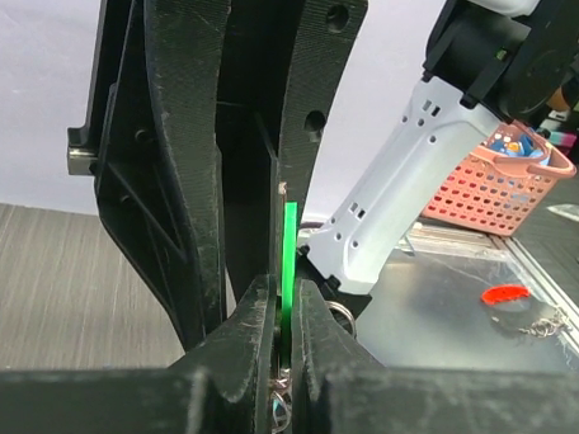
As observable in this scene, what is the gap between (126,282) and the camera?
0.588 metres

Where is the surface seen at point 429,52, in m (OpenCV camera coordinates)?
(0.112, -0.131, 0.400)

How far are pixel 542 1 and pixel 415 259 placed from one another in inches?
20.86

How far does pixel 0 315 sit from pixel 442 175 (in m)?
0.449

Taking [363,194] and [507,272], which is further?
[507,272]

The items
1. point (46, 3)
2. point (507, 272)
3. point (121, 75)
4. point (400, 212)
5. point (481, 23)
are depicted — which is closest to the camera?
point (121, 75)

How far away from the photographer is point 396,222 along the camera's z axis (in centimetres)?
43.3

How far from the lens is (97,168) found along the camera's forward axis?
0.587 feet

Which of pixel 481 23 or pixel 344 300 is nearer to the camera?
pixel 481 23

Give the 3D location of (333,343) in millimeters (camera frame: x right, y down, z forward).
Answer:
(8, 24, 92)

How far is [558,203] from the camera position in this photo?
12.071 ft

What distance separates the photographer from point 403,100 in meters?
0.743

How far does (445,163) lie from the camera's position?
0.409 meters

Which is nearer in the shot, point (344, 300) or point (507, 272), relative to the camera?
point (344, 300)

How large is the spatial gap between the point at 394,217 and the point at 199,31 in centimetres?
32.1

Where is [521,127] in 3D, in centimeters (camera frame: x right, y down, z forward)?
(44.8, -17.3, 96.4)

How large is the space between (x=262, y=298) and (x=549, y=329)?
2.525 ft

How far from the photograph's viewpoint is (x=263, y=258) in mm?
165

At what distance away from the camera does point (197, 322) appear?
0.150 m

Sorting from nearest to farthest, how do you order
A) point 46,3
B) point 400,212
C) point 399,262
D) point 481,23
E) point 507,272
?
point 481,23 < point 400,212 < point 46,3 < point 399,262 < point 507,272

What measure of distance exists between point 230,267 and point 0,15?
0.553m

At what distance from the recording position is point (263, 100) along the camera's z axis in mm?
167

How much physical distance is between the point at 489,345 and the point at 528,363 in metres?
0.058
